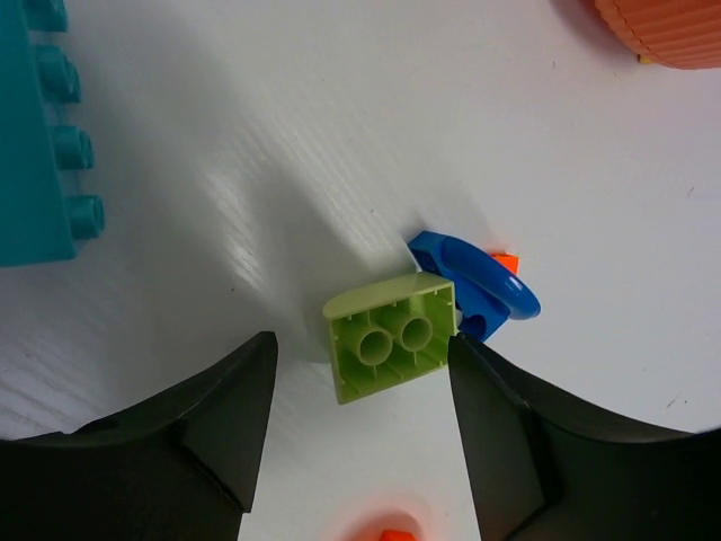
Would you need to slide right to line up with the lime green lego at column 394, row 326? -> yep
